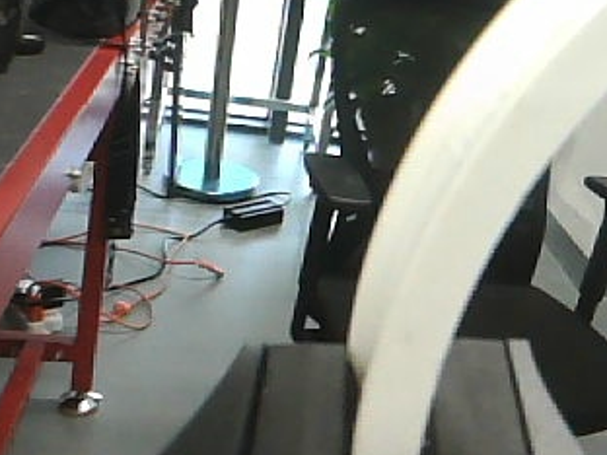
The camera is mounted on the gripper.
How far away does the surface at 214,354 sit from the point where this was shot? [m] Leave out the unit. 2.22
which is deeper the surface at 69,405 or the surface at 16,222 surface at 69,405
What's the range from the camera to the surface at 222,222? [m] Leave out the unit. 2.86
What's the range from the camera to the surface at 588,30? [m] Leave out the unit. 0.08
